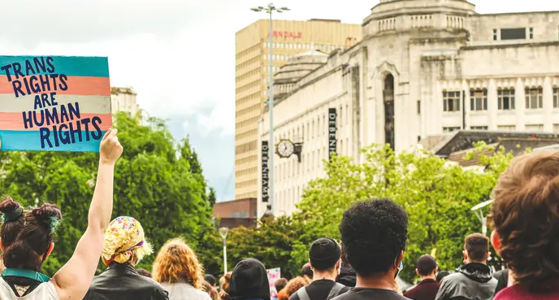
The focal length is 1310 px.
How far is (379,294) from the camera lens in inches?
235

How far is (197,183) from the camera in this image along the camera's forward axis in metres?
64.0

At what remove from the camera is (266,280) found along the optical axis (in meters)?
8.56

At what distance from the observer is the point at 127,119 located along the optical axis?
65999 mm

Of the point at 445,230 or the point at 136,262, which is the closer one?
the point at 136,262

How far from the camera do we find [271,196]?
2973 inches

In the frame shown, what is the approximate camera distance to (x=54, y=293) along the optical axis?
594cm

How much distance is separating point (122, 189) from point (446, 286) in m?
51.3

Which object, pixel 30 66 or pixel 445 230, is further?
pixel 445 230

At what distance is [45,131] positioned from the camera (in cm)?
680

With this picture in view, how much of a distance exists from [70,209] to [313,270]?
50.7 m

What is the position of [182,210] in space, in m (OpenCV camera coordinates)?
(-4.63, 2.90, 62.32)

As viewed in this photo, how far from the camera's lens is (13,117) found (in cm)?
680

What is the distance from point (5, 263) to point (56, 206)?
0.50m

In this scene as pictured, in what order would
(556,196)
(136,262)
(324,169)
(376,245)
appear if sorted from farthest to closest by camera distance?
(324,169), (136,262), (376,245), (556,196)

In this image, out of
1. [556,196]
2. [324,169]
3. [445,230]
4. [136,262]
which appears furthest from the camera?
[324,169]

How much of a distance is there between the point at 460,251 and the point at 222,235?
13.6 m

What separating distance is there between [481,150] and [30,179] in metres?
25.3

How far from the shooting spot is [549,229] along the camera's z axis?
3665mm

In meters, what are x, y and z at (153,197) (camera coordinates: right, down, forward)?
(-5.93, 2.21, 61.36)

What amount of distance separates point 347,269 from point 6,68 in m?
4.92

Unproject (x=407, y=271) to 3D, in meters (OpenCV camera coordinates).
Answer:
(5.59, 5.29, 57.35)

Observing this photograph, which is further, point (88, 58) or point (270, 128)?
point (270, 128)
